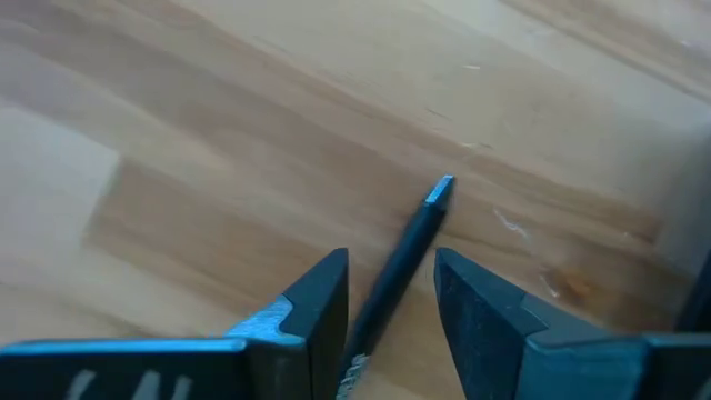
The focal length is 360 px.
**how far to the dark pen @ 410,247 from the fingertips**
0.3in

